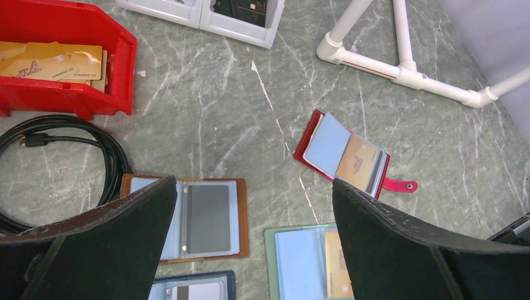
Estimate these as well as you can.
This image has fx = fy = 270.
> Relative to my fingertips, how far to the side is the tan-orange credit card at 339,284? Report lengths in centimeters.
11.0 cm right
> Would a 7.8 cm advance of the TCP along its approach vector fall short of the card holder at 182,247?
Nope
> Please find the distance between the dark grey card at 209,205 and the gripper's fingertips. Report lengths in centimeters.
21.9 cm
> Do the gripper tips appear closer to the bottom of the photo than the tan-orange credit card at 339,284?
Nope
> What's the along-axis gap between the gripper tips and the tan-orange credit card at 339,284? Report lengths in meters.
0.012 m
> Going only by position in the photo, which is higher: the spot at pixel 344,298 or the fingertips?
The fingertips
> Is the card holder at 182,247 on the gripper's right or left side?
Left
